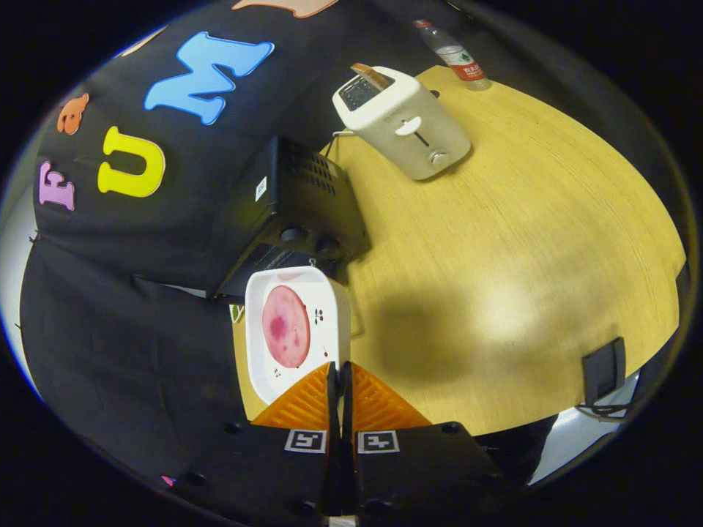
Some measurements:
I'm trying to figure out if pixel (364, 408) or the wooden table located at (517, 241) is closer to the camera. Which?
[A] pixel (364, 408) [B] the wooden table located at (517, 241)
[A]

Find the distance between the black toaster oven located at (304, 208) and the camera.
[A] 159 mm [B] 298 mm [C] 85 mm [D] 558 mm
[B]

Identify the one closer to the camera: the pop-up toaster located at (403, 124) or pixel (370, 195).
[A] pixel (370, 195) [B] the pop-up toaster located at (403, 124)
[B]

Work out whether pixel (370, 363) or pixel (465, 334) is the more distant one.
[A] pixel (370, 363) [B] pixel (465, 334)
[A]

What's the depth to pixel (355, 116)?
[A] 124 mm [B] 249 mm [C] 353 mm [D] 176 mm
[B]

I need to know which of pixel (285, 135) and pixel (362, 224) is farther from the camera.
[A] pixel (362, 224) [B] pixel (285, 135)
[B]

